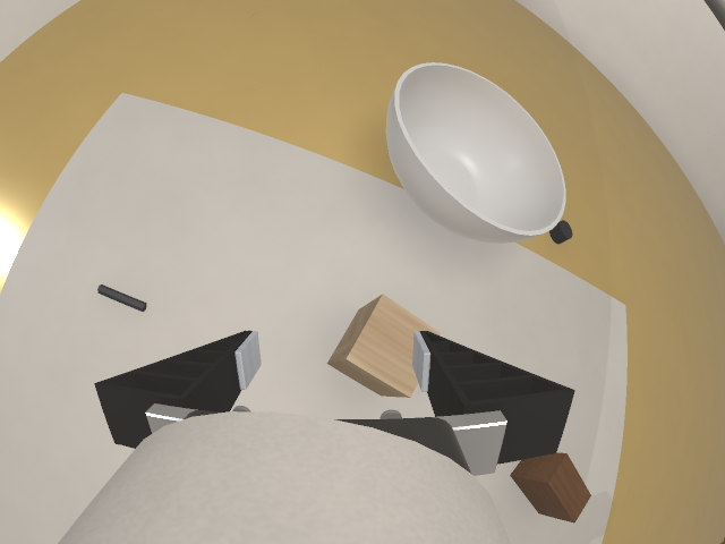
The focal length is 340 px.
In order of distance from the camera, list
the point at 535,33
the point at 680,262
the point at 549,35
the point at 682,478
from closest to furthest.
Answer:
1. the point at 682,478
2. the point at 680,262
3. the point at 535,33
4. the point at 549,35

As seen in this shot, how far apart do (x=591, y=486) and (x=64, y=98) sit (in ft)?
1.910

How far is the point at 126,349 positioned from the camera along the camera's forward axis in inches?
5.95

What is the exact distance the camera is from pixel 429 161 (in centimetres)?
26.1

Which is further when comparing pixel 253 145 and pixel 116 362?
pixel 253 145

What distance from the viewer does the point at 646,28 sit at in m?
0.468

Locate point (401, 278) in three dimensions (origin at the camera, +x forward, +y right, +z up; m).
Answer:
(0.222, 0.026, -0.004)

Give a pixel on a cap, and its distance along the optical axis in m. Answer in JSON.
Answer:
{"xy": [561, 232], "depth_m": 0.283}

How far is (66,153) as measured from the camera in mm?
166

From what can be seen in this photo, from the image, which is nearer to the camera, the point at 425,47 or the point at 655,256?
the point at 425,47

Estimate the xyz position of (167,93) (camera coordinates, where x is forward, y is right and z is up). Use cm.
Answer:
(20.7, -15.2, 13.9)

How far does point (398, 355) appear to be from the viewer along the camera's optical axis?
163 mm

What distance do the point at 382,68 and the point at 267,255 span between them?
0.226 meters

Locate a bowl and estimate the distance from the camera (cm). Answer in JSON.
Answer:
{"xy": [472, 155], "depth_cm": 27.6}

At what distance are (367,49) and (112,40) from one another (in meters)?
0.259

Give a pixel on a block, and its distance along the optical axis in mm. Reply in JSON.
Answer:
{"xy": [381, 348], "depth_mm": 161}

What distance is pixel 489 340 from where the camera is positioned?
23.1 cm

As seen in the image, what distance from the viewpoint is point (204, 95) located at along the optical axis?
21.7 centimetres

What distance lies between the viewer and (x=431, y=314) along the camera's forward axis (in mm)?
221

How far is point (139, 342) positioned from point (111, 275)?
0.144 feet
